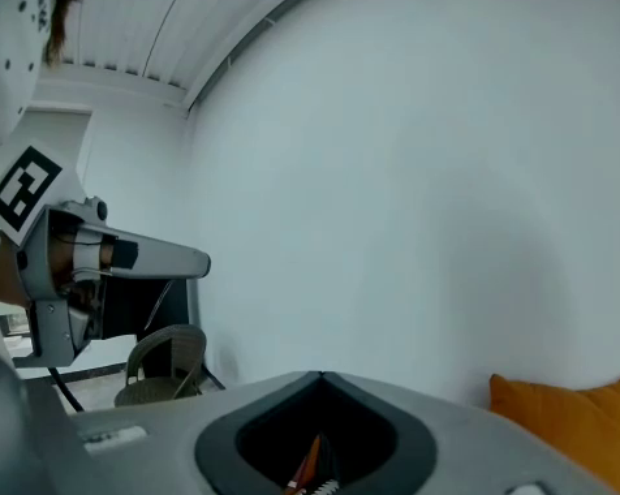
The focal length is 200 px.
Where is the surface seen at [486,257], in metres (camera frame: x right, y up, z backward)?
(0.359, -0.010, -0.314)

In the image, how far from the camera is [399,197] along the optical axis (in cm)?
45.4

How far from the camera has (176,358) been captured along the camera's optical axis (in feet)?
2.682

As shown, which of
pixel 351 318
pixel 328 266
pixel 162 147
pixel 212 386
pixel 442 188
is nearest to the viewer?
pixel 442 188

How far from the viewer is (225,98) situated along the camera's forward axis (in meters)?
1.266

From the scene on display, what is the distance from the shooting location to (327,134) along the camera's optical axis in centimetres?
61.8

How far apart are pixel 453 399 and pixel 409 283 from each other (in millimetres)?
303

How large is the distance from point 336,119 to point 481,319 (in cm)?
69.5

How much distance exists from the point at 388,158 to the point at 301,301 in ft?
1.669

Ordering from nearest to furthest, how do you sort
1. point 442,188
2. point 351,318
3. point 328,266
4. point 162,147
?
point 442,188 → point 351,318 → point 328,266 → point 162,147

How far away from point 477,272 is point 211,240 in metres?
1.264

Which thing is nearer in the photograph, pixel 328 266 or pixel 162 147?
pixel 328 266

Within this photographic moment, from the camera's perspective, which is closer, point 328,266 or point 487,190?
point 487,190

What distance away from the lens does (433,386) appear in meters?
0.342

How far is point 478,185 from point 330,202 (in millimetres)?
394

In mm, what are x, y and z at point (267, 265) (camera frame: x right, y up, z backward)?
(-169, -68, -774)

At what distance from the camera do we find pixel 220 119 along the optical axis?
125.8 centimetres

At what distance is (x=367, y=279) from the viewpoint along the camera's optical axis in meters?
0.493

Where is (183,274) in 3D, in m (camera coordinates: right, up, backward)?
(-0.106, -0.020, -0.148)

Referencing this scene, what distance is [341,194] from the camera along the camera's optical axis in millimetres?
567

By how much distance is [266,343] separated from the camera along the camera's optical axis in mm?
762

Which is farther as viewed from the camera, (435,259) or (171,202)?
(171,202)

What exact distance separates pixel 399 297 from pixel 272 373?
0.634 metres
